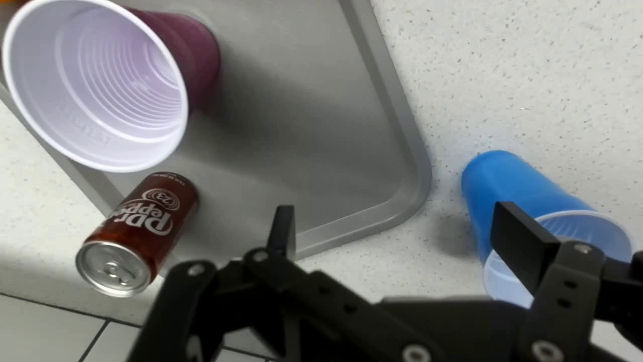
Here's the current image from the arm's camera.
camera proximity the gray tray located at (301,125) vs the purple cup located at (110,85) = The purple cup.
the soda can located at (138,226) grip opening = 55 mm.
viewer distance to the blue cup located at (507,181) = 269 mm.
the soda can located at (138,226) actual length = 115 mm.
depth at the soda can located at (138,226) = 277 mm.
